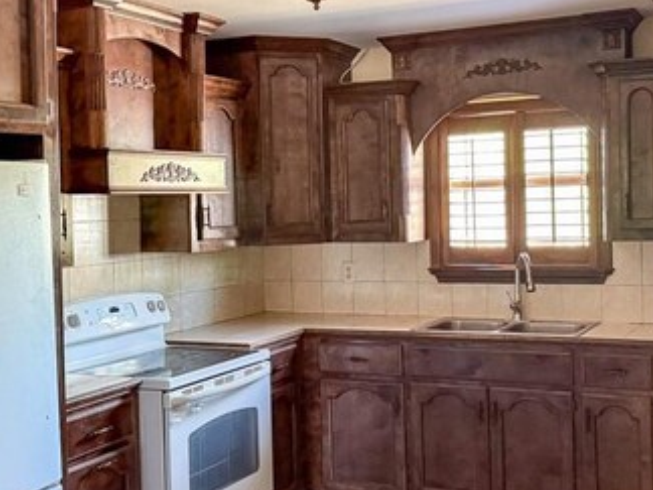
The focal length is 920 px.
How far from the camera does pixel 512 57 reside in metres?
4.41

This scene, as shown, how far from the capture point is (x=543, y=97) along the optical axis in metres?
4.38

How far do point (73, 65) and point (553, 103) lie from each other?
227cm

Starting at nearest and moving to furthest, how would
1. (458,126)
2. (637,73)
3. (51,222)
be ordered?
(51,222) → (637,73) → (458,126)

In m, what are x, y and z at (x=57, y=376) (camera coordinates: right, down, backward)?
(-0.75, 0.37, -2.62)

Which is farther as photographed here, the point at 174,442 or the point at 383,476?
the point at 383,476

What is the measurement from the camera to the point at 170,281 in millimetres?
4531

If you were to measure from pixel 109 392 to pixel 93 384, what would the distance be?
0.26 feet

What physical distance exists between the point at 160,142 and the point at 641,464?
2.51 meters

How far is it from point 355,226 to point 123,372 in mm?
1568

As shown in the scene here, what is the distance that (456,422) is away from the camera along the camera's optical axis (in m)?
4.24

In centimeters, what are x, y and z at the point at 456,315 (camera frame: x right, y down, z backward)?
(68, 37, -483)

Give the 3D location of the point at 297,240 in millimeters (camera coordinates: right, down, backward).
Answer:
(-148, -22, -4732)

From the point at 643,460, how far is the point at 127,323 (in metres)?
2.26

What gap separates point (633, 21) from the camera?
13.6 feet

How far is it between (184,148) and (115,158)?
0.55 meters

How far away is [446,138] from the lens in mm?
4874

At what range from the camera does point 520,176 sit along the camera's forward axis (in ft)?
15.4

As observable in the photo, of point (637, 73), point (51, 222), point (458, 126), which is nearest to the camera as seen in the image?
point (51, 222)

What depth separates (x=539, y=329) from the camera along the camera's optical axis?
4498 millimetres

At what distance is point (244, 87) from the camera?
4.64 metres

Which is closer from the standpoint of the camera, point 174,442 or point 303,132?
point 174,442

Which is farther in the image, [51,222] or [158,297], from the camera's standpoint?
[158,297]
